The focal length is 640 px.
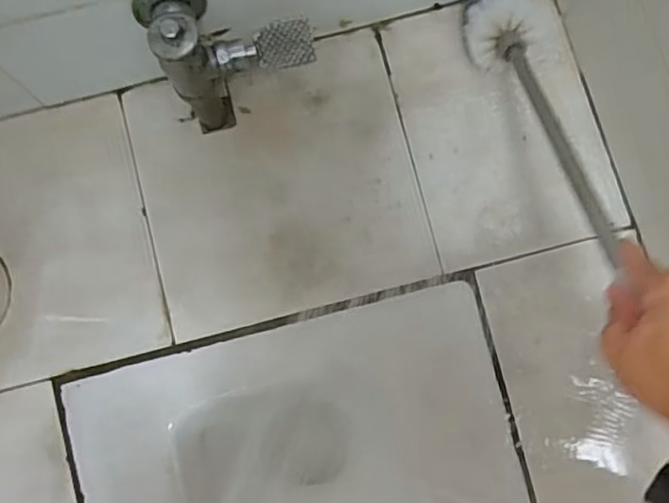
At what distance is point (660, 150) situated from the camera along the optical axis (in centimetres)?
61.2

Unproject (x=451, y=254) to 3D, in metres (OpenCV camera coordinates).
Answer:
(0.128, 0.004, 0.693)

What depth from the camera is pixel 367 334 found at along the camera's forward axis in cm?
68.5

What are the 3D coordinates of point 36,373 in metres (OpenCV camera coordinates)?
(-0.312, 0.128, 0.674)

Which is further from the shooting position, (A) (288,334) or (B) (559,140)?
(A) (288,334)

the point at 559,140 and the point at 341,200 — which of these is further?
the point at 341,200

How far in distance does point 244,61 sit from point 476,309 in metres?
0.349

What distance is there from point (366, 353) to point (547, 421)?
0.206 meters

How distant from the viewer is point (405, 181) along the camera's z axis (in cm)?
71.0

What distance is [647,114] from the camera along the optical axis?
0.618 meters

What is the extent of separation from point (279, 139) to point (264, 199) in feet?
0.230

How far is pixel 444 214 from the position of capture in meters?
0.702

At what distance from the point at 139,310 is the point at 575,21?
0.575 m

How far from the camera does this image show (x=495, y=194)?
70.5cm

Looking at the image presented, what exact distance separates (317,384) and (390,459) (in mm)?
112

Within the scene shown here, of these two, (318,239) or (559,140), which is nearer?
(559,140)

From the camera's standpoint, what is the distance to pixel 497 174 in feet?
2.322

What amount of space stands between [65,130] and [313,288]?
0.328m

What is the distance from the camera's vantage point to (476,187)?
0.707m

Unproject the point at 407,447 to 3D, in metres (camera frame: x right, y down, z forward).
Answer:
(0.078, 0.210, 0.671)

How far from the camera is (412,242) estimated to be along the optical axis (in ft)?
2.284
